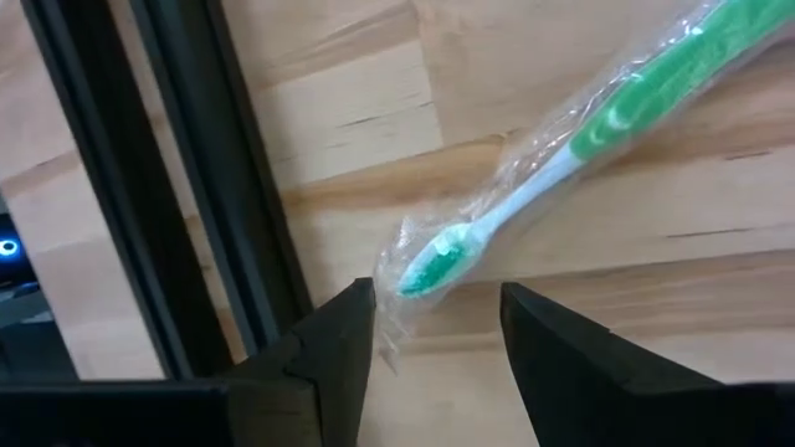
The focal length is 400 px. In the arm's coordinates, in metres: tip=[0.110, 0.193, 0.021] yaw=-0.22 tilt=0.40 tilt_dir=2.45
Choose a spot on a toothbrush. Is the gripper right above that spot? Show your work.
Toothbrush: at (743, 20)
Where the gripper would land: (451, 282)
Offset right in the picture ≈ 0.065 m
Offset up in the picture ≈ 0.067 m
Picture right, in the arm's axes = (cos(yaw), sin(yaw)) = (cos(-0.22), sin(-0.22)) = (0.976, -0.218)
Picture up, in the arm's axes = (-sin(yaw), cos(yaw)) = (0.218, 0.976)
Move = offset right × picture right + offset up × picture up = 0.065 × (0.976, -0.218) + 0.067 × (0.218, 0.976) = (0.078, 0.051) m
Goal = tip + move = (0.110, 0.193) + (0.078, 0.051) = (0.188, 0.244) m
Length of the move = √(0.078² + 0.051²) = 0.093 m
Lined up (within 0.02 m)? 0.093 ≥ 0.02, so no
